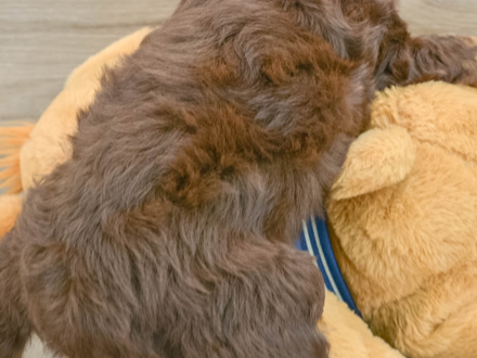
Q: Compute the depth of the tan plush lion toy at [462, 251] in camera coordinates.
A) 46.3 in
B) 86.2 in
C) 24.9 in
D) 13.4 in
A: C
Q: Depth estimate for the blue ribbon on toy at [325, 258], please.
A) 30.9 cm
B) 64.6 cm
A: B
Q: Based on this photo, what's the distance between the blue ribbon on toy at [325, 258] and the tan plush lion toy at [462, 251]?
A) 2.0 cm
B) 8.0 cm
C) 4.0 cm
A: B
